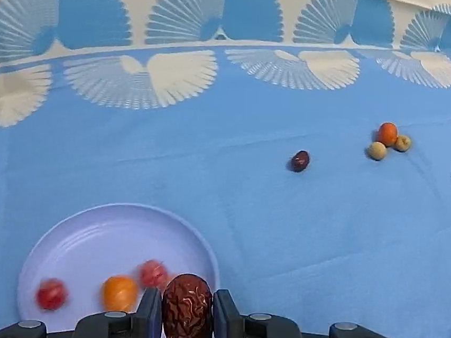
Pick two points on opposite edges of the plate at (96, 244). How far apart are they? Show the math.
Real size ≈ 19.7 cm
Edges: (18, 286), (200, 236)
Apparent size = √((200 − 18)² + (286 − 236)²) = 189 px
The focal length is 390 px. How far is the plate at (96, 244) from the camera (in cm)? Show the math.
Distance = focal length × real size ÷ apparent size = 390 × 19.7 ÷ 189 = 40.7 cm
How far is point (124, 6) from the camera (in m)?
0.630
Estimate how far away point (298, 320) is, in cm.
37.1
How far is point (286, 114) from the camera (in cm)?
60.2
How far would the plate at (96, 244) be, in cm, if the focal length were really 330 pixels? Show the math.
Distance = focal length × real size ÷ apparent size = 330 × 19.7 ÷ 189 = 34.4 cm
